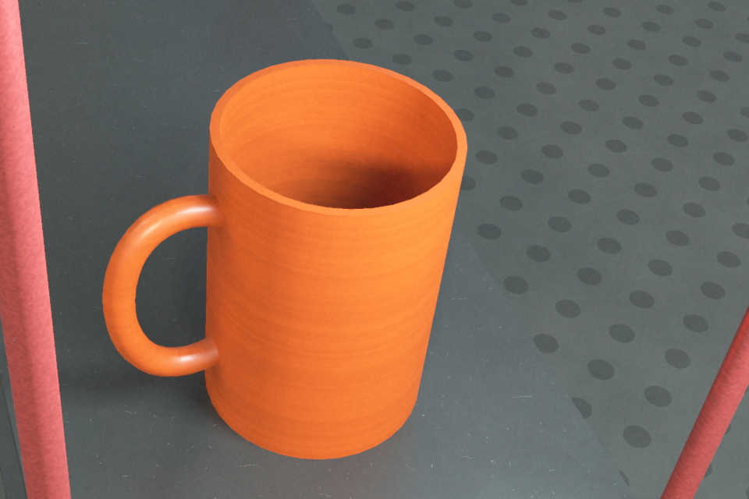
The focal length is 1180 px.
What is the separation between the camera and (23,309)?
0.218 meters

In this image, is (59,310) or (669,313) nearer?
(59,310)

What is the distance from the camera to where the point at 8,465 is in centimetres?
72.2

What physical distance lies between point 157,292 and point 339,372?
112 mm

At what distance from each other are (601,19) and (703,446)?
0.928m

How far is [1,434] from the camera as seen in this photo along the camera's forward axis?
2.423 feet

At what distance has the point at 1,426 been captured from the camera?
743 millimetres

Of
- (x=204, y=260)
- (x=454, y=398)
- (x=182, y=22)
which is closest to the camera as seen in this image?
(x=454, y=398)

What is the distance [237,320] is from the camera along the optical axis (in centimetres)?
37.9

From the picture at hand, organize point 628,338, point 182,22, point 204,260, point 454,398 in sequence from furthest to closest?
1. point 628,338
2. point 182,22
3. point 204,260
4. point 454,398

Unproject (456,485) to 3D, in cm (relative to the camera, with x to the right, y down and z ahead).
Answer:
(2.8, 8.2, 40.8)

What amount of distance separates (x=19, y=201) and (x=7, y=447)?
571 mm

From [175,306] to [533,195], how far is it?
23.12 inches

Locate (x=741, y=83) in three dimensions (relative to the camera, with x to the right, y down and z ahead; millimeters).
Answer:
(363, -164, 1167)

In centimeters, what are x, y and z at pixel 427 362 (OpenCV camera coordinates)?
(2.0, 4.3, 44.9)

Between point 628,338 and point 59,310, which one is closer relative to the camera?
point 59,310

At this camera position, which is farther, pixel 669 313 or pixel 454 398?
pixel 669 313

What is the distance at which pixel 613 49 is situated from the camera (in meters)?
1.188

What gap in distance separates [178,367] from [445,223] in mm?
105

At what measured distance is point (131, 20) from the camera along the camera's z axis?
601 mm

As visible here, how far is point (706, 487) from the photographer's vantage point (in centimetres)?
78.9

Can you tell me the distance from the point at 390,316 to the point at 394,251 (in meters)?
0.029

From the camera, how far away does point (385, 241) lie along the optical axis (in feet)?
1.133
